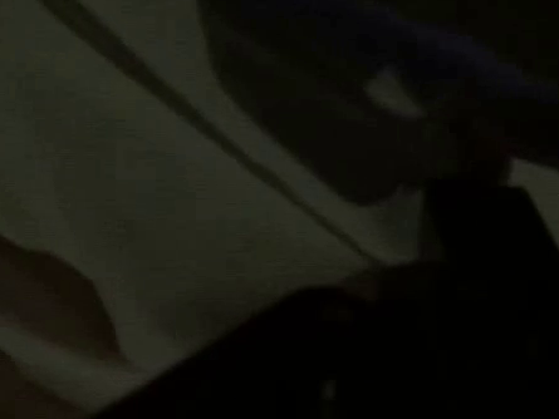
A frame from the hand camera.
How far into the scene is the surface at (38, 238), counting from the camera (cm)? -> 28.0 cm from the camera.
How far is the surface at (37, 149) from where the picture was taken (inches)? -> Estimated at 10.5 in.
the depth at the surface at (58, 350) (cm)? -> 29.1 cm or so.
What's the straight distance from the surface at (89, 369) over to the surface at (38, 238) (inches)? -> approx 1.8 in
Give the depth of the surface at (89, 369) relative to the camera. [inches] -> About 11.5 in from the camera.
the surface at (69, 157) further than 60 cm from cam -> no
